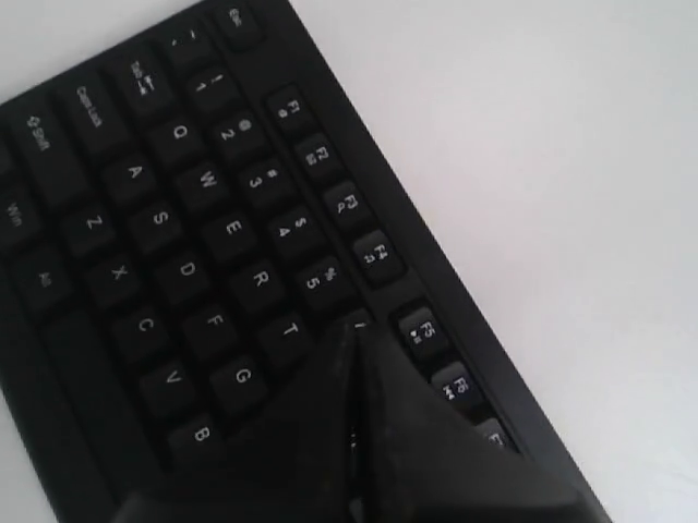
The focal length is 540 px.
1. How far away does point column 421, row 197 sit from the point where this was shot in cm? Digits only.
19.6
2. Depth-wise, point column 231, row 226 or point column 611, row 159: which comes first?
point column 231, row 226
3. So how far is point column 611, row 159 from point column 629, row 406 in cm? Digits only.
8.7
